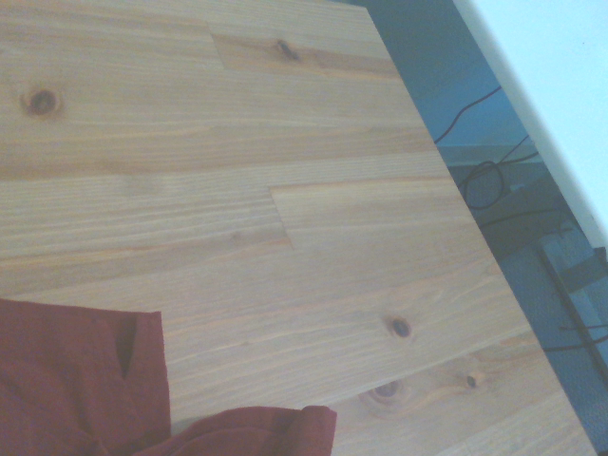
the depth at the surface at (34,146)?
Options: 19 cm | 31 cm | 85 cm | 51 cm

31 cm

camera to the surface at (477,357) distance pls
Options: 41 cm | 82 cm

41 cm

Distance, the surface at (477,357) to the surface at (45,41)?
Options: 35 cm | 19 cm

35 cm

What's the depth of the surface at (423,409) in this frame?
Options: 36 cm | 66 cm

36 cm

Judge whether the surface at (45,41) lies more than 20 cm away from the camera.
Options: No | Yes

Yes

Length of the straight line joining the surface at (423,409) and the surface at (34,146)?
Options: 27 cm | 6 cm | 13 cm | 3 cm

27 cm

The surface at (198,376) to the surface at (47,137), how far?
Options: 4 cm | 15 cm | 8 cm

15 cm

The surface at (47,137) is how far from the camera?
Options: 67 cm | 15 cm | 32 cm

32 cm

